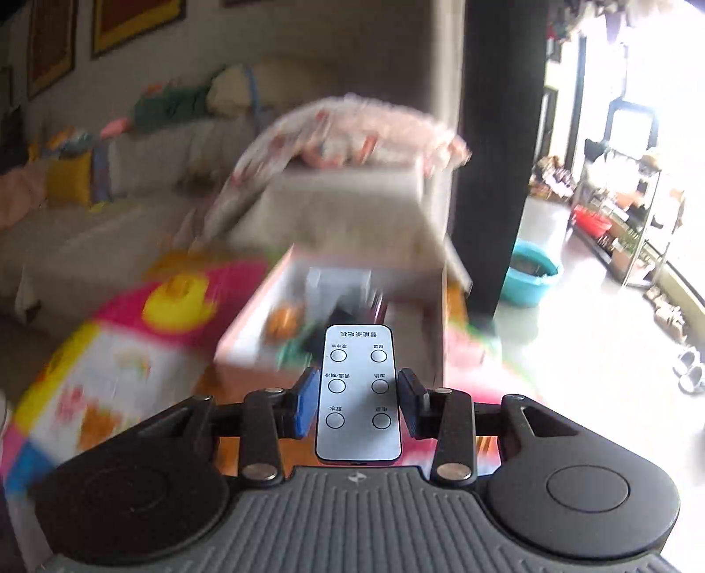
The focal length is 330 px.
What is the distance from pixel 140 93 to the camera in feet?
3.507

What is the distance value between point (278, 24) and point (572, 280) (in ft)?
6.207

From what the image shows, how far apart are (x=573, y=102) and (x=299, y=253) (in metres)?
3.740

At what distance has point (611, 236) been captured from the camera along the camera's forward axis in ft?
6.064

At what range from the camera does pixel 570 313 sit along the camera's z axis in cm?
131.5

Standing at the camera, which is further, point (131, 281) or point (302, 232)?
point (131, 281)

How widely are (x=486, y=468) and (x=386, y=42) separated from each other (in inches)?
49.61

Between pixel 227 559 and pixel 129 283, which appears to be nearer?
pixel 227 559

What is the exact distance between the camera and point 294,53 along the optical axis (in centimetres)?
97.3

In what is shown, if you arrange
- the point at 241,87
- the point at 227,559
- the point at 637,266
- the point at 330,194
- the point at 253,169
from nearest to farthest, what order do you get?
the point at 227,559, the point at 330,194, the point at 253,169, the point at 241,87, the point at 637,266

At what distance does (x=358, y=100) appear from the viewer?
1.877 feet

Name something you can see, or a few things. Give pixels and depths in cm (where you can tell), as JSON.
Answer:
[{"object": "blue basin", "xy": [531, 273]}, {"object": "slim white remote control", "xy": [358, 437], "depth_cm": 10.8}, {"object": "metal rack", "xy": [626, 221]}, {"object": "open pink cardboard box", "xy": [247, 348], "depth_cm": 32.3}]

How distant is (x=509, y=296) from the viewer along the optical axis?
1306 millimetres

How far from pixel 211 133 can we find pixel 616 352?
187.4 cm

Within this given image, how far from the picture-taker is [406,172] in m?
0.514

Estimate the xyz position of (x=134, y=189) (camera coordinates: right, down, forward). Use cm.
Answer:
(-98.3, -47.8, 114.8)

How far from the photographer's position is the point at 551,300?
1382 millimetres

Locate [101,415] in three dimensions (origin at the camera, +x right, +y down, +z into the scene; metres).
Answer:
(-0.276, 0.126, 0.257)
